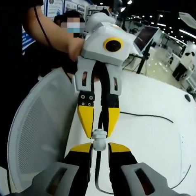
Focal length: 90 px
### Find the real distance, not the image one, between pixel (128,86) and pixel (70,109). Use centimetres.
Looks like 33.5 centimetres.

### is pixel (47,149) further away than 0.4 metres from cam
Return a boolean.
False

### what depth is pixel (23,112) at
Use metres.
Its depth is about 0.173 metres.

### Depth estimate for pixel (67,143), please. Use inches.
I'd estimate 10.5 inches.

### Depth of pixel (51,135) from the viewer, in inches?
The camera is 10.2 inches from pixel (51,135).

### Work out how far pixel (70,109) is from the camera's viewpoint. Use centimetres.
Approximately 35.4 centimetres.

